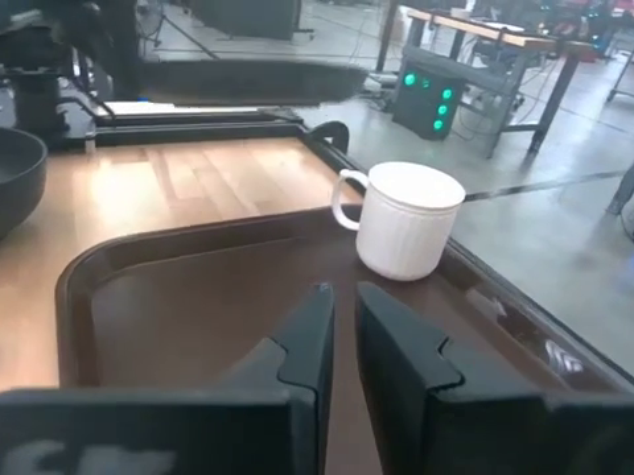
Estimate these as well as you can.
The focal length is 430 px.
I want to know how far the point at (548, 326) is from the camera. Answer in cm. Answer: It's 35.6 cm away.
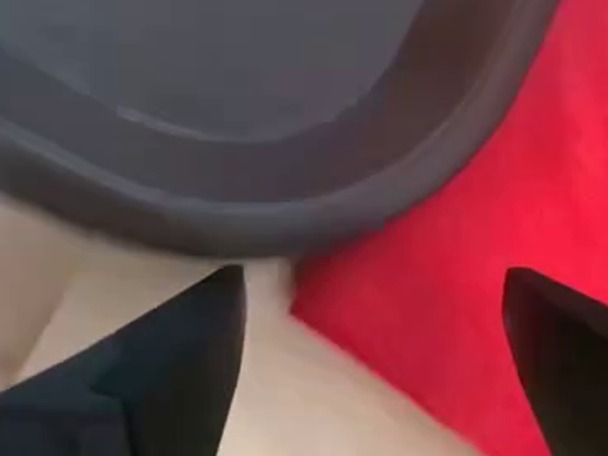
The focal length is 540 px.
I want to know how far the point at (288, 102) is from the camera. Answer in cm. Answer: It's 10.8 cm away.
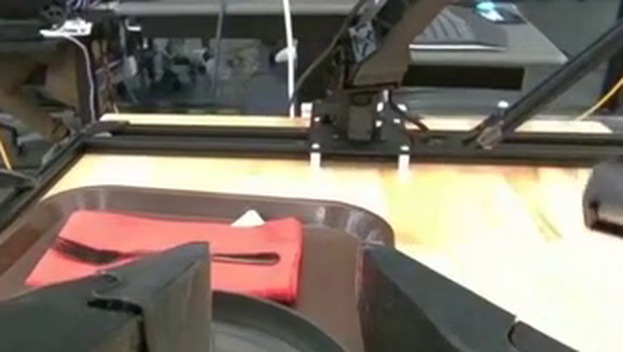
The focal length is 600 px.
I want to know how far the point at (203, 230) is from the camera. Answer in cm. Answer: It's 55.5 cm away.
